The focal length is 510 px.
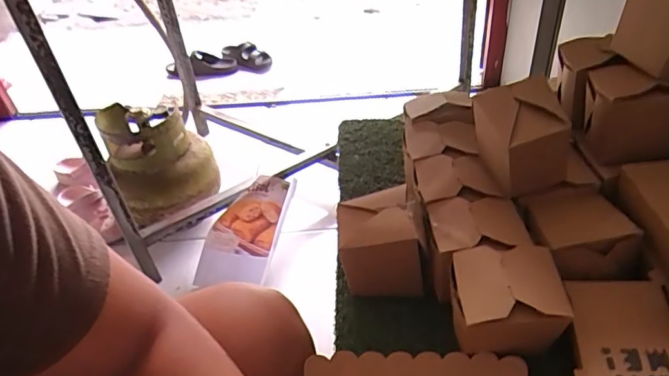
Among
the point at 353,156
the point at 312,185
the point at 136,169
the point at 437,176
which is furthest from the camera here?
the point at 312,185

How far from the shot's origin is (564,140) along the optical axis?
1.634ft

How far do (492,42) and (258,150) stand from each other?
0.821 meters

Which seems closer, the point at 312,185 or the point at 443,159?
the point at 443,159

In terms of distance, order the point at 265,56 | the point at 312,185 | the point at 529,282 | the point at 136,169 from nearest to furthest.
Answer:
1. the point at 529,282
2. the point at 136,169
3. the point at 312,185
4. the point at 265,56

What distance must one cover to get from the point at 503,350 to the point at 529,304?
2.51 inches

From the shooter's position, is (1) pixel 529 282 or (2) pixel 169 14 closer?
(1) pixel 529 282

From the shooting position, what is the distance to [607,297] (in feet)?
1.545

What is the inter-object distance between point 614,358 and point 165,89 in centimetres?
255.8

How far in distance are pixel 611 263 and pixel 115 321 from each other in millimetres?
451

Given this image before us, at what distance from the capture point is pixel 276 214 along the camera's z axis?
50.12 inches

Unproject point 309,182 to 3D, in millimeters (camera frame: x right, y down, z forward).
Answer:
(-68, -13, 1438)

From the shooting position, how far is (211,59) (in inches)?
97.85

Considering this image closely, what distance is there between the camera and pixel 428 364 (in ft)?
1.550

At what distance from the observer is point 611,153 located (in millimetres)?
571

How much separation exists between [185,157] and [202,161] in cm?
3.8

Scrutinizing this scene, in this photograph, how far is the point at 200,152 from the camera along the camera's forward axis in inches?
51.69

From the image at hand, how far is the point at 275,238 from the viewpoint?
123.9cm

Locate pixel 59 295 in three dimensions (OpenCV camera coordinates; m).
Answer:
(-0.158, 0.063, 0.309)

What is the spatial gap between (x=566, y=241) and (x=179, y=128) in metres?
1.011

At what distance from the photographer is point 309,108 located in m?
1.749

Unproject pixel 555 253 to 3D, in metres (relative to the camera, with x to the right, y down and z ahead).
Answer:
(0.221, 0.065, 0.489)

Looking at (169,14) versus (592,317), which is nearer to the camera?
(592,317)
